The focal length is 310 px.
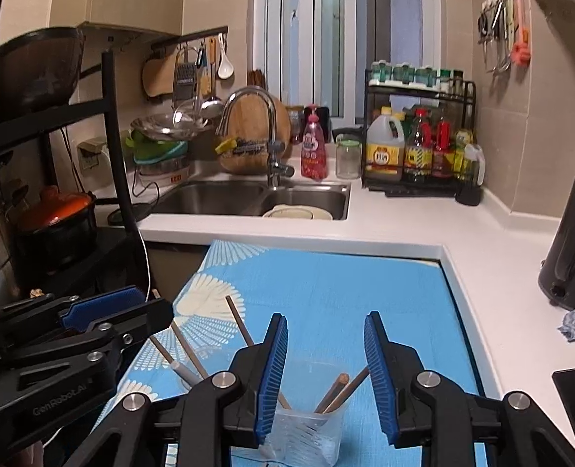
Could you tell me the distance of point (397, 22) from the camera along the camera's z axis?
0.981 metres

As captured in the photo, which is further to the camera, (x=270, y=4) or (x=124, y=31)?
(x=270, y=4)

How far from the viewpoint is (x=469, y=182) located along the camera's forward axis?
854mm

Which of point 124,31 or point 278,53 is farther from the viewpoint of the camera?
point 278,53

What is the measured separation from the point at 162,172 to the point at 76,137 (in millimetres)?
401

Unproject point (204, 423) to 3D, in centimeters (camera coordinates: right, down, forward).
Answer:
(-2.1, 4.5, 6.1)

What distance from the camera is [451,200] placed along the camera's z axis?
0.911 m

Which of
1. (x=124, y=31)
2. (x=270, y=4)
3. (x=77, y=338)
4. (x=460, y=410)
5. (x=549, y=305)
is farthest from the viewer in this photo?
(x=270, y=4)

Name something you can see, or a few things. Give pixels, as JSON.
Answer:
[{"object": "spoon handle", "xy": [185, 371]}]

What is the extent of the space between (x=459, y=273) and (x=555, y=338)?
0.241m

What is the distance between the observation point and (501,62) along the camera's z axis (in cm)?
64.0

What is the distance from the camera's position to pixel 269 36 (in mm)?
1145

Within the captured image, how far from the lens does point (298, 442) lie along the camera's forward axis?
25.7cm

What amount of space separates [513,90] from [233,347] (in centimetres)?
92.8

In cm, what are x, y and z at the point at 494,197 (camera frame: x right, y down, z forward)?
(62.2, -11.8, 77.3)

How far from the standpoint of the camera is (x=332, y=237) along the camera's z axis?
0.704 metres

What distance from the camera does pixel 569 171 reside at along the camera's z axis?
56.1cm

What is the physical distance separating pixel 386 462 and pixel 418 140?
37.39 inches
